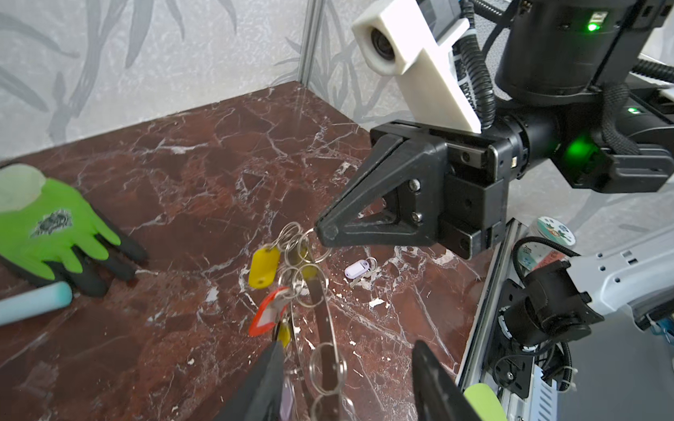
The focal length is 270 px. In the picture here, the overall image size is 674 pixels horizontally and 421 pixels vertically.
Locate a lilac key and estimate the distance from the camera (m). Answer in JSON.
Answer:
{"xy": [357, 270], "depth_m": 0.468}

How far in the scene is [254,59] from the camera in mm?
709

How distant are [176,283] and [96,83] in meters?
0.374

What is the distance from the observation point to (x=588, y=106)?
0.179 metres

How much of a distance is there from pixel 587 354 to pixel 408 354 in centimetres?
36.2

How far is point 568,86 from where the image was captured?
0.161m

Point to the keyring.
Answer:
[313, 285]

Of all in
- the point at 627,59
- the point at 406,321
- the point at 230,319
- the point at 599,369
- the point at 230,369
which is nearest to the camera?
the point at 627,59

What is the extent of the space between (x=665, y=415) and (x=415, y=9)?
0.739 m

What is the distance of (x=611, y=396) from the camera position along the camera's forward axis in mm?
444

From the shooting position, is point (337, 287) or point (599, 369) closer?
point (337, 287)

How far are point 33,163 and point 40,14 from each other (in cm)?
20.2

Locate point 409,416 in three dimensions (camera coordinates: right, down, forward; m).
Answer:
(0.095, 0.248, 0.355)

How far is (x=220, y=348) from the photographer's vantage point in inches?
13.70

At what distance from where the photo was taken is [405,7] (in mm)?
125

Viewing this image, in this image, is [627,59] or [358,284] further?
[358,284]

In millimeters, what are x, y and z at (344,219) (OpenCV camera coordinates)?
(5, 5, 163)

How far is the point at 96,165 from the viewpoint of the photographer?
1.519 feet

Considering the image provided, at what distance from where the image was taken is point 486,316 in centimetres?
48.0
